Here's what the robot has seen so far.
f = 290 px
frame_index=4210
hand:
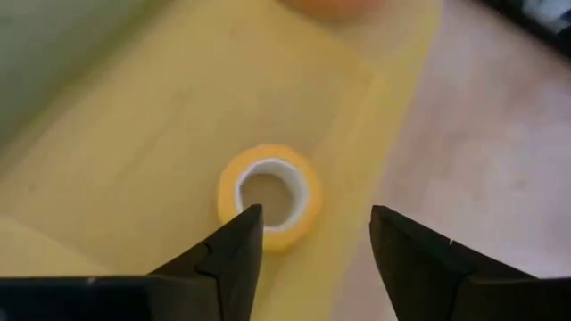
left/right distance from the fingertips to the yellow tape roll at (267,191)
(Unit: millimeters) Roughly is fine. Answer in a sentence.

It's 23 millimeters left.

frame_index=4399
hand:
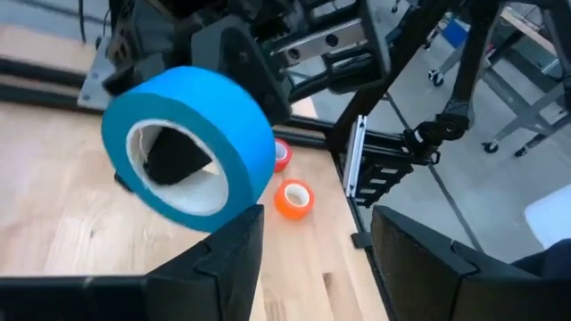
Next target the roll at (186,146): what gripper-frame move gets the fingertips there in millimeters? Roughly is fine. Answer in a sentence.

Travel 51 millimeters left, 22 millimeters up and 15 millimeters forward.

